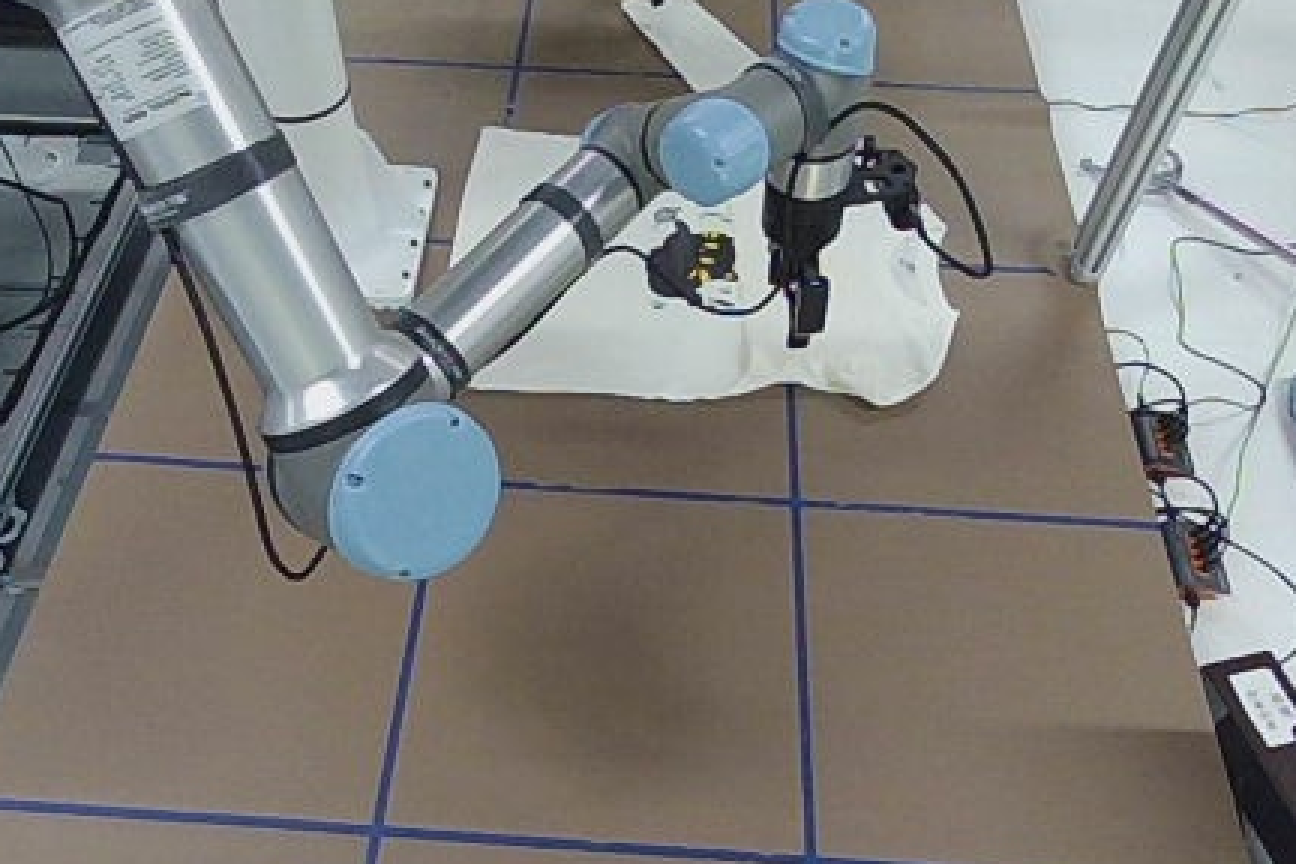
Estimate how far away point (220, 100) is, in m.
0.611
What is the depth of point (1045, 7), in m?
1.989
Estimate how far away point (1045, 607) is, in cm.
115.7
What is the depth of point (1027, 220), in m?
1.504
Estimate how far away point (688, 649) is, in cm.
112.7
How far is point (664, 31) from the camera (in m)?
1.766
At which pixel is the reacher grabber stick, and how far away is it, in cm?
(1171, 178), 169.3 cm
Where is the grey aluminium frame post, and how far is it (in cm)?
(1183, 76), 118.6 cm
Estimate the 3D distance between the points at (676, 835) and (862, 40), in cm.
69.0
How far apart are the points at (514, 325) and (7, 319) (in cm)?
193.2
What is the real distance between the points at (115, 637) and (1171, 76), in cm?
126.2
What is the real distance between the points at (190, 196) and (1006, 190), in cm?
125.5
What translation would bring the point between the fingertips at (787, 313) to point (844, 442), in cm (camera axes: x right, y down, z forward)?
9.4, 12.0, 15.7
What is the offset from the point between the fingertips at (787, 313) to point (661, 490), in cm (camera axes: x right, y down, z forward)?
-12.1, 17.7, 11.5
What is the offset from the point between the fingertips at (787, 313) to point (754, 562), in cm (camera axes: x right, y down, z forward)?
-2.4, 25.6, 6.5
